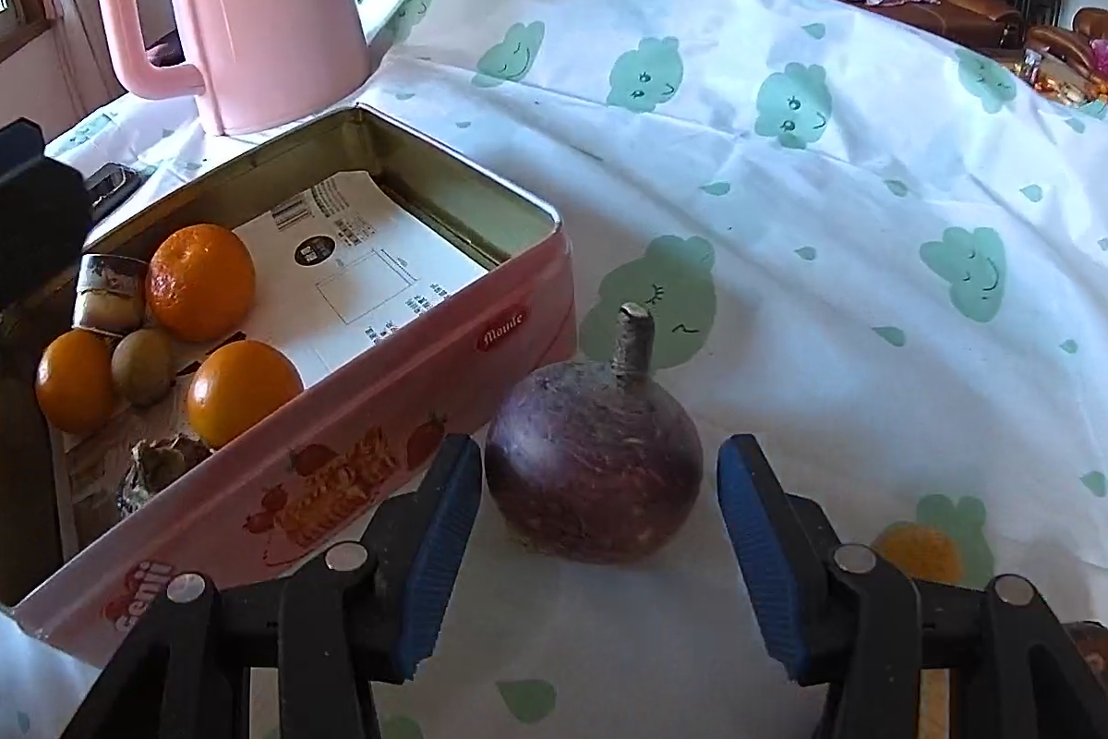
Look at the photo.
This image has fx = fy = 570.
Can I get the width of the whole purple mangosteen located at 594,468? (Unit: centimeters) Width-wise, the whole purple mangosteen located at 594,468 comes in at 4.6 cm.
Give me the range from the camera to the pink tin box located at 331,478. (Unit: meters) The camera sees the pink tin box located at 331,478 at a depth of 0.126 m.
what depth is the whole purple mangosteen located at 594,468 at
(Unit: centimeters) Looking through the camera, the whole purple mangosteen located at 594,468 is about 10.9 cm away.
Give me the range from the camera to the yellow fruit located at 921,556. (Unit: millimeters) The yellow fruit located at 921,556 appears at a camera distance of 110 mm.
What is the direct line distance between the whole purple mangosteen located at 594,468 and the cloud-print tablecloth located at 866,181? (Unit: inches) Straight-line distance, the whole purple mangosteen located at 594,468 to the cloud-print tablecloth located at 866,181: 8.9 in.
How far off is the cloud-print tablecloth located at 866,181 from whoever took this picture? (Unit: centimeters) From where the picture was taken, the cloud-print tablecloth located at 866,181 is about 26.1 cm away.
